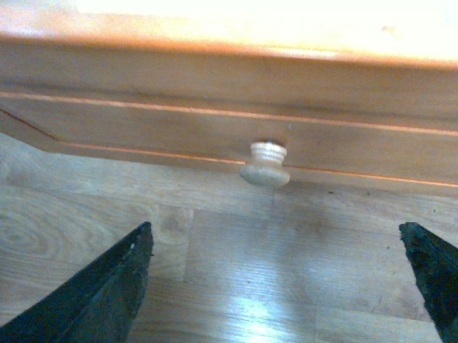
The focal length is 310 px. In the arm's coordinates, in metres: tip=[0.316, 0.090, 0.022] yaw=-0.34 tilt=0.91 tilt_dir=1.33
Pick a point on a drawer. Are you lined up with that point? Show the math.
Drawer: pixel (392, 152)
Where the gripper would land if lowered vertically: (280, 270)
Gap right in the picture ≈ 0.053 m
Gap up in the picture ≈ 0.039 m
Picture right, in the arm's axes = (cos(yaw), sin(yaw)) = (cos(-0.34), sin(-0.34)) = (0.943, -0.333)
Picture up, in the arm's axes = (-sin(yaw), cos(yaw)) = (0.333, 0.943)
Move = gap right * picture right + gap up * picture up = 0.053 * (0.943, -0.333) + 0.039 * (0.333, 0.943) = (0.063, 0.019) m
Goal = tip + move = (0.316, 0.090) + (0.063, 0.019) = (0.379, 0.109) m
Distance to move = sqrt(0.063^2 + 0.019^2) = 0.066 m
Lined up (within 0.02 m)? 0.066 >= 0.02, so no
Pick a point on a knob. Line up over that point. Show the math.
Knob: pixel (263, 170)
Where the gripper would land if lowered vertically: (280, 270)
Gap right in the picture ≈ -0.004 m
Gap up in the picture ≈ 0.030 m
Picture right, in the arm's axes = (cos(yaw), sin(yaw)) = (cos(-0.34), sin(-0.34)) = (0.943, -0.333)
Picture up, in the arm's axes = (-sin(yaw), cos(yaw)) = (0.333, 0.943)
Move = gap right * picture right + gap up * picture up = -0.004 * (0.943, -0.333) + 0.030 * (0.333, 0.943) = (0.006, 0.030) m
Goal = tip + move = (0.316, 0.090) + (0.006, 0.030) = (0.322, 0.120) m
Distance to move = sqrt(0.006^2 + 0.030^2) = 0.031 m
Lined up before moving (within 0.02 m)? 0.031 >= 0.02, so no
